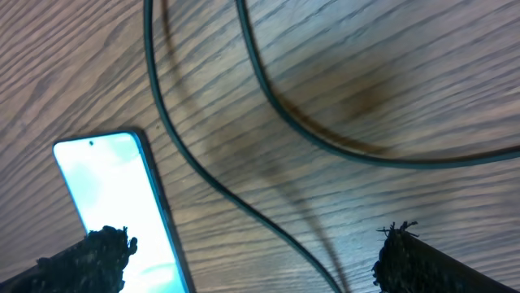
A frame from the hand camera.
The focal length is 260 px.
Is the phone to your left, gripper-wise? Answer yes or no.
yes
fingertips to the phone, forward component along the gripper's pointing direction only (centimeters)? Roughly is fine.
8 centimeters
